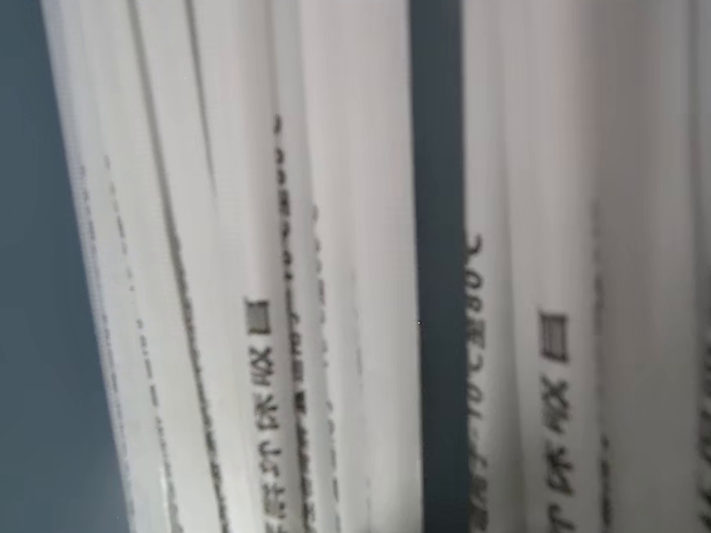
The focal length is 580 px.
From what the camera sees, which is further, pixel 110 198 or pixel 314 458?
pixel 110 198

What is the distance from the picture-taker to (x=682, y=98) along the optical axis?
0.193 ft

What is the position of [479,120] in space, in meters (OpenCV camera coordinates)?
(0.015, -0.017, 0.071)

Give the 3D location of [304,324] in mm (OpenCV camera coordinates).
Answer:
(-8, 9, 94)

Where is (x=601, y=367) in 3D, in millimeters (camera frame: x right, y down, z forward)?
(30, 11, 68)

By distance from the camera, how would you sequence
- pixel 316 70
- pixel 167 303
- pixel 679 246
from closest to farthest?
pixel 679 246 < pixel 316 70 < pixel 167 303

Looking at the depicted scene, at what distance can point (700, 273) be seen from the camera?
0.201 ft

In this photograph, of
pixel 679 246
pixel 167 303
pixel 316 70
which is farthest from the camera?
pixel 167 303

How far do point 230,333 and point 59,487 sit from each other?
0.067 meters

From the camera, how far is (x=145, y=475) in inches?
5.29

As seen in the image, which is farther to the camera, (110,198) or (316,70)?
(110,198)

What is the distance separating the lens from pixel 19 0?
0.395 feet

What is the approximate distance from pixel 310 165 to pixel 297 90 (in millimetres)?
10

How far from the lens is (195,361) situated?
4.47 inches

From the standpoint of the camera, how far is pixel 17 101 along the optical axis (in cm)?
12.2

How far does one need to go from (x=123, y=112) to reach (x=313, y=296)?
4.9 centimetres

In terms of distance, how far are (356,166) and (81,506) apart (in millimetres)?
109

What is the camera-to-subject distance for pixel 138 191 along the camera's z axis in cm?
11.1

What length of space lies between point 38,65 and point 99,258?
0.126 feet

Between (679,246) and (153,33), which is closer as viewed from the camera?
(679,246)

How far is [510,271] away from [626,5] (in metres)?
0.030

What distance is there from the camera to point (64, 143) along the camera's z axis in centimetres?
12.8

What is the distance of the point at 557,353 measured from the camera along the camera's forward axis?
0.070m
